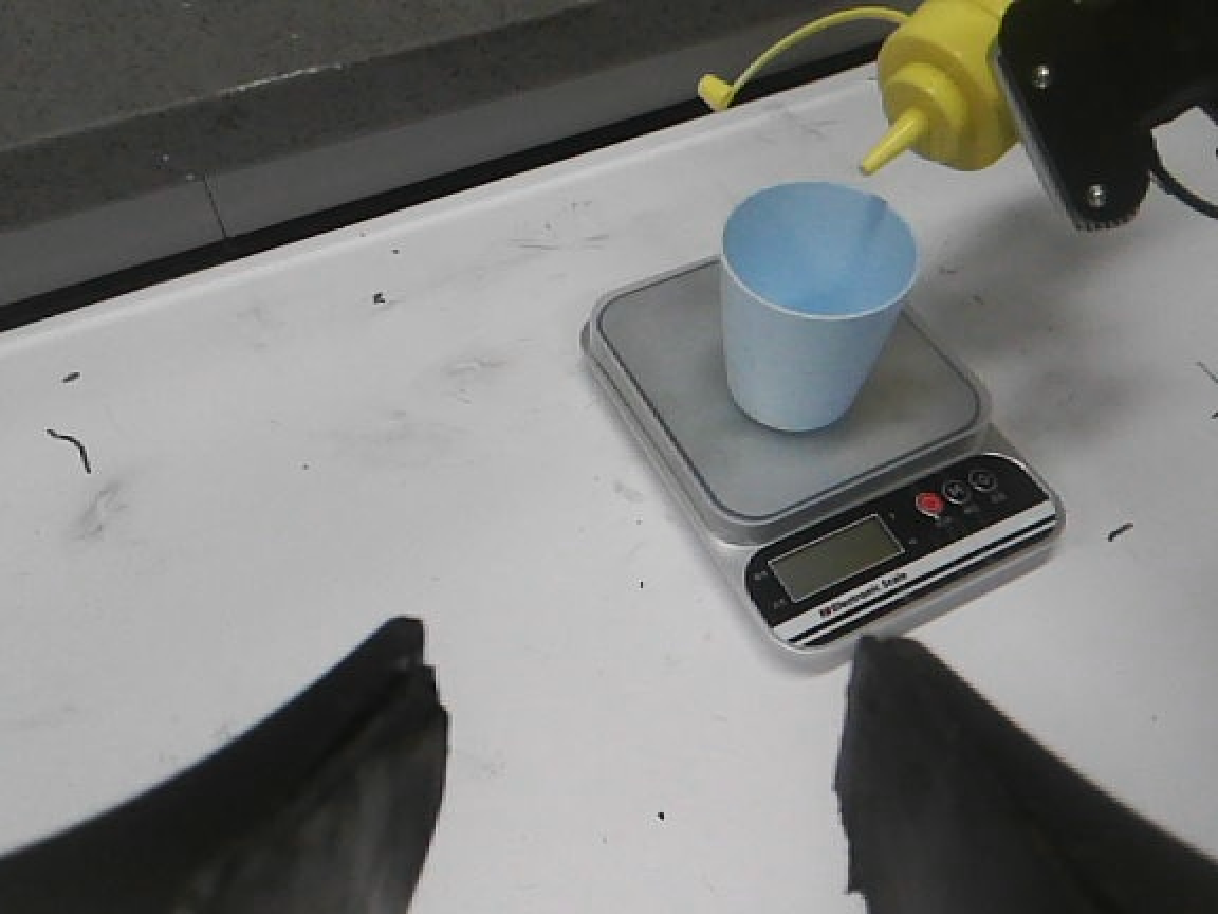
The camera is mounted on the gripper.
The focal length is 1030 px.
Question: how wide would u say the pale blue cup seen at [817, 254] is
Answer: About 67 mm

